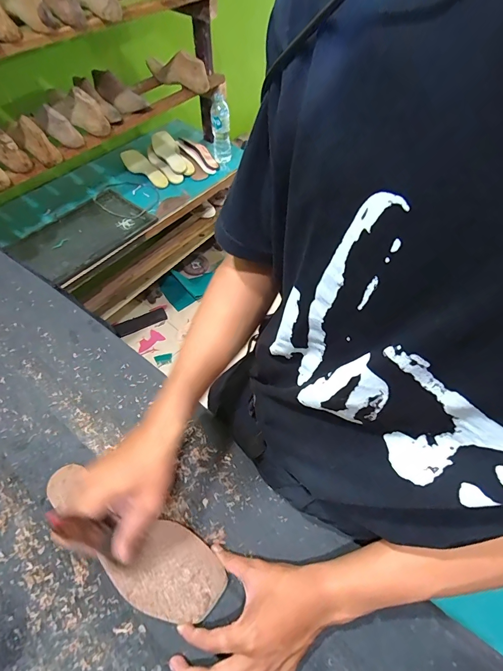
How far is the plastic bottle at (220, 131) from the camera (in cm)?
130.9
